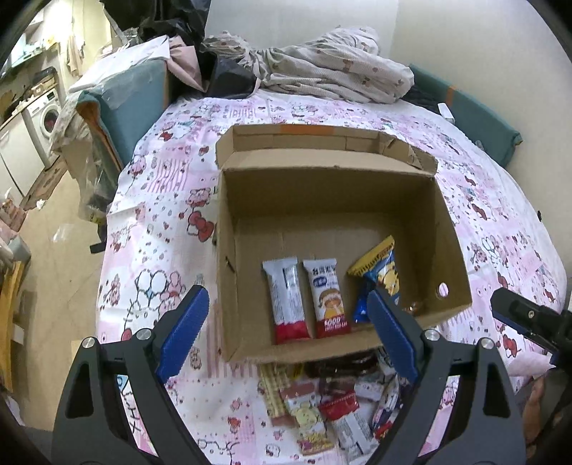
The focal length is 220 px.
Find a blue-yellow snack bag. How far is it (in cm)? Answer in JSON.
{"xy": [381, 275], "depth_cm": 24.2}
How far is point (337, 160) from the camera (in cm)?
25.4
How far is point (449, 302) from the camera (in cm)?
22.3
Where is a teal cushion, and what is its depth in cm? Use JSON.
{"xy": [122, 104], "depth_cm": 31.5}
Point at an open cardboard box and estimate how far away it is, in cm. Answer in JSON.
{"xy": [450, 236], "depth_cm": 22.6}
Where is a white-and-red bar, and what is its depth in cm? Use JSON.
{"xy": [288, 304], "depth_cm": 24.7}
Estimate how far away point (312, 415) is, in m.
0.168
